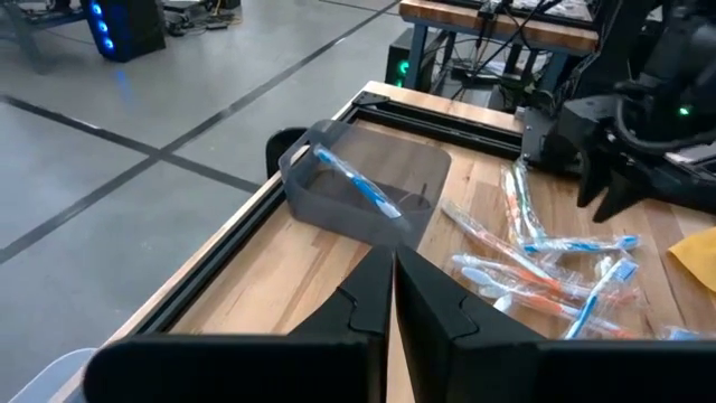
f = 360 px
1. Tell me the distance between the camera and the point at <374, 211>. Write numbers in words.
Forty-nine centimetres
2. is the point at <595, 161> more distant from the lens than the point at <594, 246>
Nope
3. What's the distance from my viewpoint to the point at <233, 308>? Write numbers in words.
Thirty-seven centimetres
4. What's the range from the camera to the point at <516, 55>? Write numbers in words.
Two hundred fifty-five centimetres
